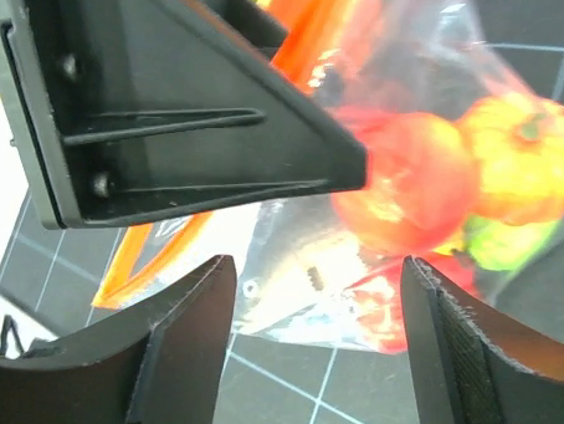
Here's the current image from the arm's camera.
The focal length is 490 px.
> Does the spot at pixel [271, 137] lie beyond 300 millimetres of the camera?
No
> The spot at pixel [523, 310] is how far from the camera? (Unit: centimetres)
About 33.2 centimetres
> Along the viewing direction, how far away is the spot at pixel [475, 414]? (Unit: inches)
About 2.9 inches
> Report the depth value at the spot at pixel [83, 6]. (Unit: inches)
About 4.6 inches
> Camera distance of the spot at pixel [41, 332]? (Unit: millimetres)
About 629 millimetres
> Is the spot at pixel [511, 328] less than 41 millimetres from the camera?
No
